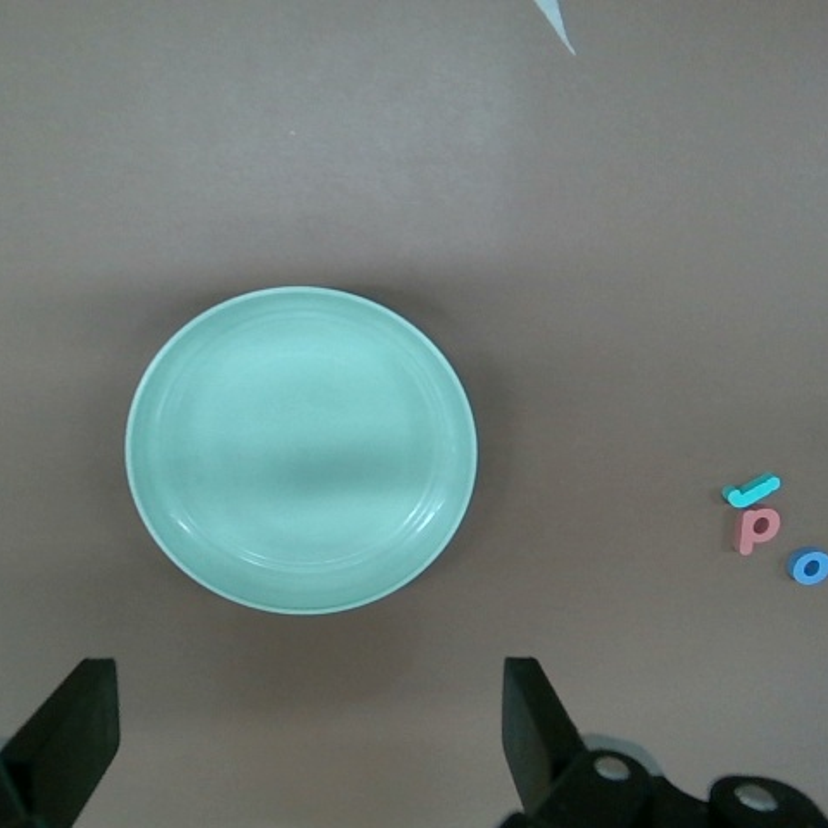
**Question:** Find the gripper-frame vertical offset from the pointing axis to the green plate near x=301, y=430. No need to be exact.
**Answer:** 0.04 meters up

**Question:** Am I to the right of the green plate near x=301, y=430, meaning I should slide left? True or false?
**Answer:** true

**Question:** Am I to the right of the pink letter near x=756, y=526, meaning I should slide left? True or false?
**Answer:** false

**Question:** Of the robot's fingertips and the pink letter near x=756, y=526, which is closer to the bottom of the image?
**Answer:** the robot's fingertips

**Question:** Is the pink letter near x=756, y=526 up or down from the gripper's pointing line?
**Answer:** down

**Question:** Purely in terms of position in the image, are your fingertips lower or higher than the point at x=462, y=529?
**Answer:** lower

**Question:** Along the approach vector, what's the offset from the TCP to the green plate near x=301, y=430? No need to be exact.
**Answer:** 0.23 meters

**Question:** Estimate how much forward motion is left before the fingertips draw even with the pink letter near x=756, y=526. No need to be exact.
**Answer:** 0.26 meters

